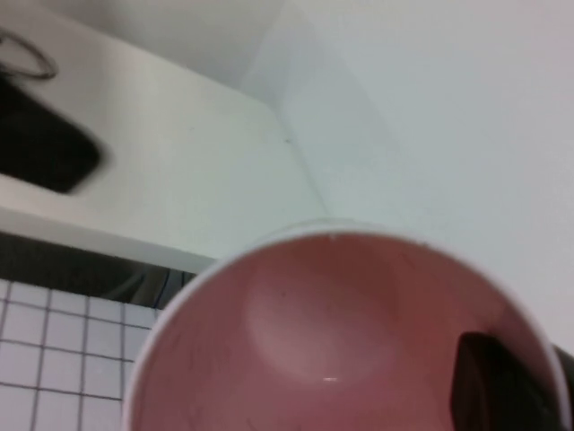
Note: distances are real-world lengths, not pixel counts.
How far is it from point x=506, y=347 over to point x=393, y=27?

0.67 m.

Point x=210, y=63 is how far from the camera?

0.97 m.

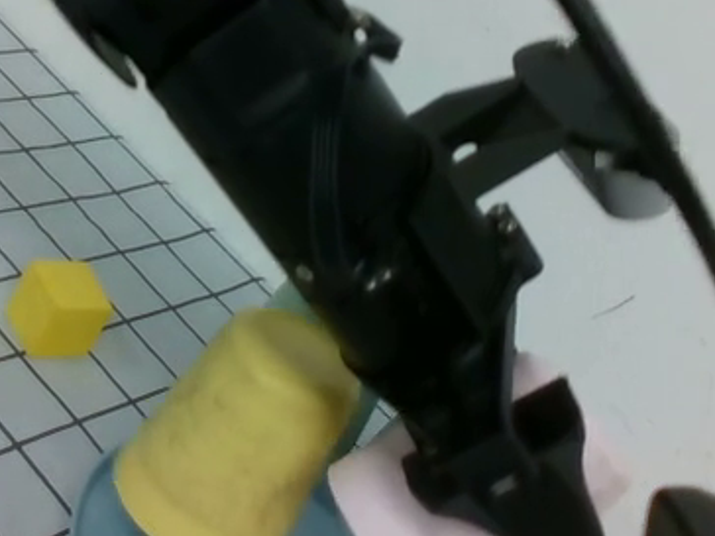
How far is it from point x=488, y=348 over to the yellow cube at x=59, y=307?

0.24 m.

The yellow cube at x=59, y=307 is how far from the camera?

0.51 m.

